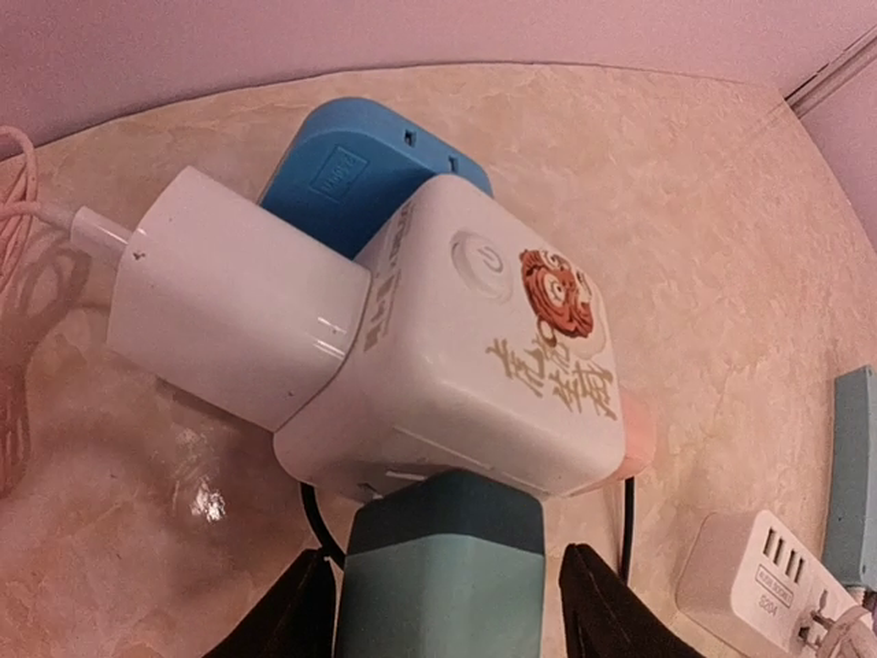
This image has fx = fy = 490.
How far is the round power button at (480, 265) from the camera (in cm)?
8.8
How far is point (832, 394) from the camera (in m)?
0.271
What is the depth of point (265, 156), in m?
0.168
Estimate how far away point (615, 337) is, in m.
0.200
